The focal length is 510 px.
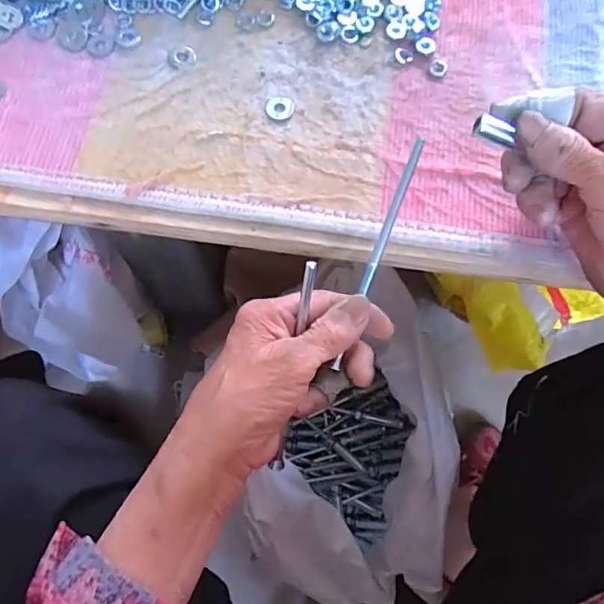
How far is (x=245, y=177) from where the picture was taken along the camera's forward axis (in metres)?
0.333

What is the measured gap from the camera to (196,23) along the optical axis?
14.93 inches

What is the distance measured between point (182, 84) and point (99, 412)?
238 mm

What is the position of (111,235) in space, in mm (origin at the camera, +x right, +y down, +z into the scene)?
(-221, -78, 590)

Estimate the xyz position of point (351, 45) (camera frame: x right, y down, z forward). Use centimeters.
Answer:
(3.6, -18.8, 37.2)

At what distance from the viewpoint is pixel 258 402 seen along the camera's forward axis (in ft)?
0.837

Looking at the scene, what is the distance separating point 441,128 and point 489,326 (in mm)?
345

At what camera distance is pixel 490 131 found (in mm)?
273

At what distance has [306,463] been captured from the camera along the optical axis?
61.7 centimetres

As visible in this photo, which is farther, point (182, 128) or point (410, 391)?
point (410, 391)

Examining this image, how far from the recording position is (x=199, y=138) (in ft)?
1.124

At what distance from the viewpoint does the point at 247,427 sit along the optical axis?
25.6cm

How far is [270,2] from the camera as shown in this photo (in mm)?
388

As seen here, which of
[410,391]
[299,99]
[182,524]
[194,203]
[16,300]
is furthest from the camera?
[16,300]

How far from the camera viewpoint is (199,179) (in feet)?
1.090

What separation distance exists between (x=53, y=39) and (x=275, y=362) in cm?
30.3

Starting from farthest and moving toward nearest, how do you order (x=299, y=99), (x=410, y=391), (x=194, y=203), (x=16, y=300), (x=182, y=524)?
(x=16, y=300)
(x=410, y=391)
(x=299, y=99)
(x=194, y=203)
(x=182, y=524)

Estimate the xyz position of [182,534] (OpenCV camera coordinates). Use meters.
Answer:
(-0.061, 0.119, 0.259)

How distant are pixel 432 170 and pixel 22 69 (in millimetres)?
299

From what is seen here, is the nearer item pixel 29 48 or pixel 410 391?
pixel 29 48

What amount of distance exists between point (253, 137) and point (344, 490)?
450 millimetres

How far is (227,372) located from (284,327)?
4.2 centimetres
